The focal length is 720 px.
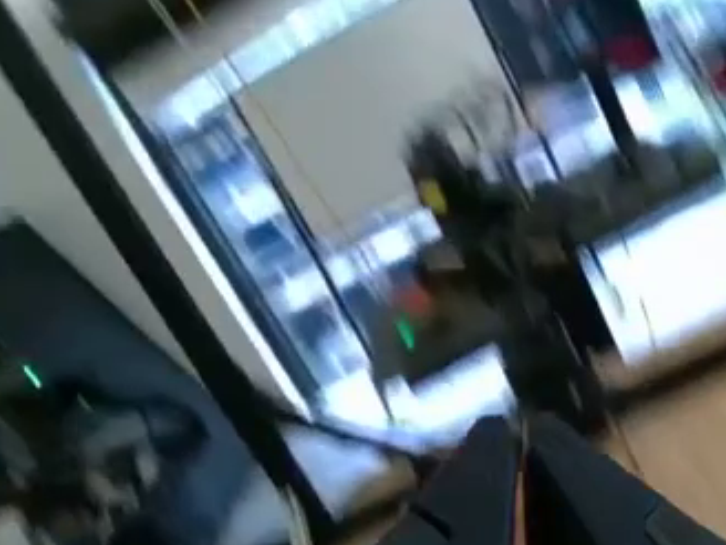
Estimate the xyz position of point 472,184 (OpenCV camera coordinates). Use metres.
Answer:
(0.127, -0.099, 0.820)

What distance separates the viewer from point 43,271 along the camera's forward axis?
3556 mm

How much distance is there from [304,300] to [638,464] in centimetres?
319.1

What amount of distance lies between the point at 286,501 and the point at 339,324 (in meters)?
2.950

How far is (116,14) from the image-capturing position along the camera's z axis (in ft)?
11.013

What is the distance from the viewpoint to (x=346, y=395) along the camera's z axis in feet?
12.963

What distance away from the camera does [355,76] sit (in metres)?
3.446

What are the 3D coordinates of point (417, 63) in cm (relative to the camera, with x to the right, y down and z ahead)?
(26.3, -95.9, 337.9)

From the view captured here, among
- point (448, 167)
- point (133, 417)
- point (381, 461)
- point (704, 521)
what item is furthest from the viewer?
point (381, 461)

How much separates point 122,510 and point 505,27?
4.164 feet

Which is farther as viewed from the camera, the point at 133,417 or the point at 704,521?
the point at 133,417

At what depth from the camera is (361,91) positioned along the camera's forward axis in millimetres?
3459

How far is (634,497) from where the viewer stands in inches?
2.80

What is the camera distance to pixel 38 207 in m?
3.591

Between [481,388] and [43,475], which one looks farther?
[481,388]

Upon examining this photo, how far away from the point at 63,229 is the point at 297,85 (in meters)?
1.322

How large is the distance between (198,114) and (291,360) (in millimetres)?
1365

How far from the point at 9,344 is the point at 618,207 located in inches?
105.00

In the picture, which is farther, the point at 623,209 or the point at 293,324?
the point at 293,324

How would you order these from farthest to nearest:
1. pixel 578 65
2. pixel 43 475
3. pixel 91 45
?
1. pixel 91 45
2. pixel 578 65
3. pixel 43 475

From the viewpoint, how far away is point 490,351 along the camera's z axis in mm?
1250

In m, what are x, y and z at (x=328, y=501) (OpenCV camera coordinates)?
(-0.045, 0.320, 0.995)

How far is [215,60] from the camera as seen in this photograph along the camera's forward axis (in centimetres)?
362.9
